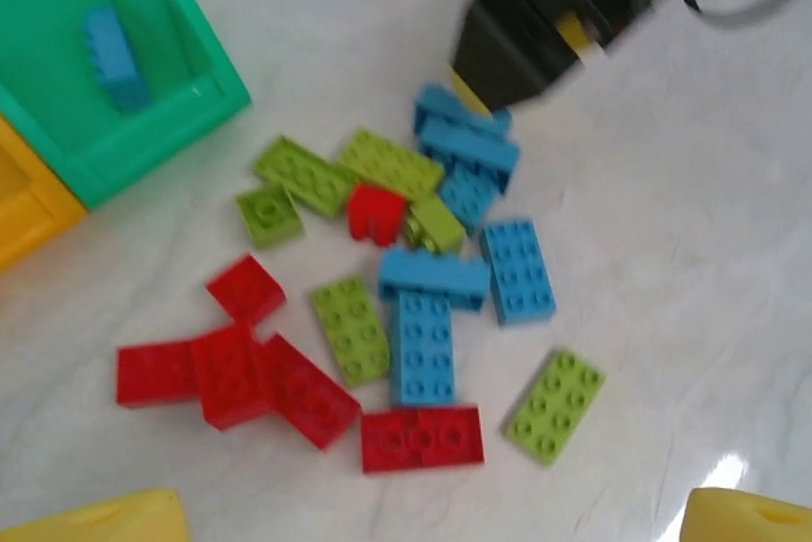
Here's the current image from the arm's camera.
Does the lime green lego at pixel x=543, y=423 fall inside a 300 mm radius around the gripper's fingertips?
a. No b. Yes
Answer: b
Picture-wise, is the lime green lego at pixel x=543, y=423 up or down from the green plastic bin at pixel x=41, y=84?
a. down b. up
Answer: a
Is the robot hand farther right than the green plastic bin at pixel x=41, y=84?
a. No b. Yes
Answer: b
